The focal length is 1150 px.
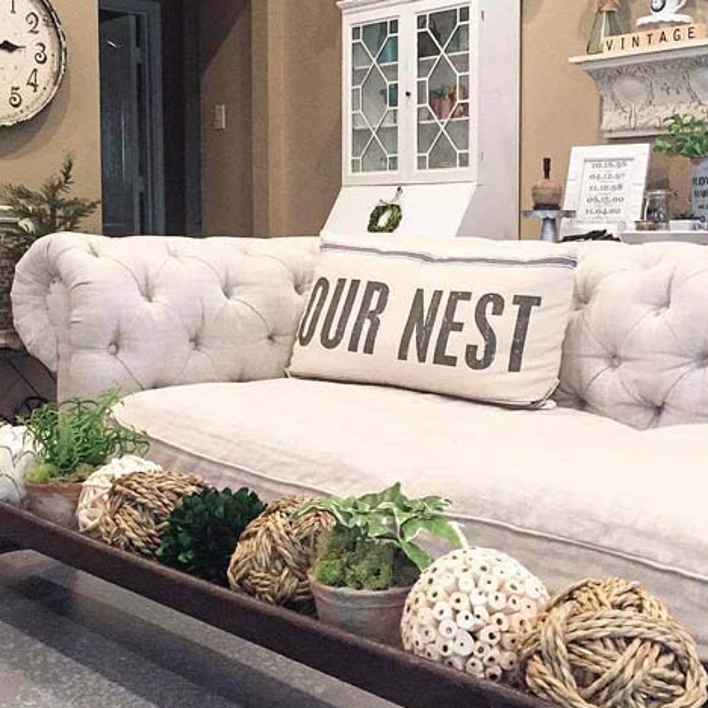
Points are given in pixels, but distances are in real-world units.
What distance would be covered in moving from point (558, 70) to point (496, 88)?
9.3 inches

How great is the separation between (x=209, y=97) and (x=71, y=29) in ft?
3.95

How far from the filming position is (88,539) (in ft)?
4.03

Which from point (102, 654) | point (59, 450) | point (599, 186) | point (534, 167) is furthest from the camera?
point (534, 167)

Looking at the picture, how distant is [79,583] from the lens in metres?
1.37

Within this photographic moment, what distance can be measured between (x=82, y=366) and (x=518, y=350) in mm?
901

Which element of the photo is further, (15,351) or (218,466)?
(15,351)

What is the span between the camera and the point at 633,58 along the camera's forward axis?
362 centimetres

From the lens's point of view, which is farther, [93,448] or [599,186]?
[599,186]

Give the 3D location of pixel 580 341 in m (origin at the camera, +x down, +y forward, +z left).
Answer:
(-0.03, 2.27, -0.45)

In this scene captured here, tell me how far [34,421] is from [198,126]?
4.68m

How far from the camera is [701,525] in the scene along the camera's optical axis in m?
1.38

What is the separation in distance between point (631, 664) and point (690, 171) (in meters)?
3.18

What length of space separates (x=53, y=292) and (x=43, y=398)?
2248 mm

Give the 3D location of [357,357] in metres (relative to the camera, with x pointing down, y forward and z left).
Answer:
(0.01, 2.37, -0.01)

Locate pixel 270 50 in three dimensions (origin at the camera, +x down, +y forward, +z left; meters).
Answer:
(-1.40, 5.27, 0.39)

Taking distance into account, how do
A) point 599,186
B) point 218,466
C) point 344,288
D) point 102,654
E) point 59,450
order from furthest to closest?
1. point 599,186
2. point 344,288
3. point 218,466
4. point 59,450
5. point 102,654

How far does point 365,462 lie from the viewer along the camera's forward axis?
5.84 feet

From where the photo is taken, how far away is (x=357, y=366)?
238 centimetres

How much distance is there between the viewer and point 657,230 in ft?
10.4

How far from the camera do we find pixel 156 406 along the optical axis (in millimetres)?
2248

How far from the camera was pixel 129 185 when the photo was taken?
20.6ft

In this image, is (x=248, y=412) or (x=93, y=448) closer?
(x=93, y=448)
